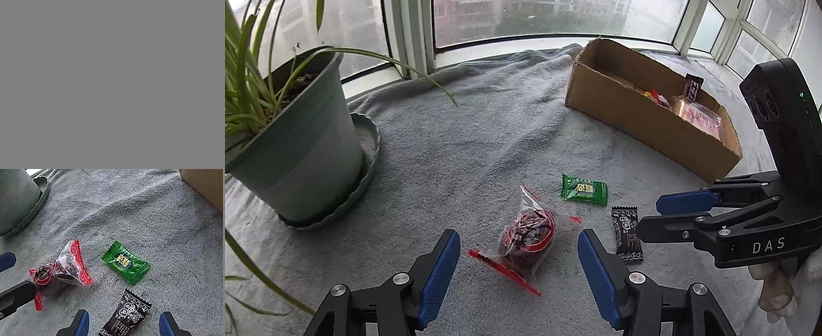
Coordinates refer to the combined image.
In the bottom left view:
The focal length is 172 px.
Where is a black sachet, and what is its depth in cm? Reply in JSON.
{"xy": [125, 320], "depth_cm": 13.8}
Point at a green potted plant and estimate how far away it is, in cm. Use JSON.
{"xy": [2, 196], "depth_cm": 19.8}
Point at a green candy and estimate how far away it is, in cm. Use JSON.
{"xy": [126, 262], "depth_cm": 16.1}
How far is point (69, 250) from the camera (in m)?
0.174
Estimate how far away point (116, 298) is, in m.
0.158
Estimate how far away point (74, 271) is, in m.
0.163
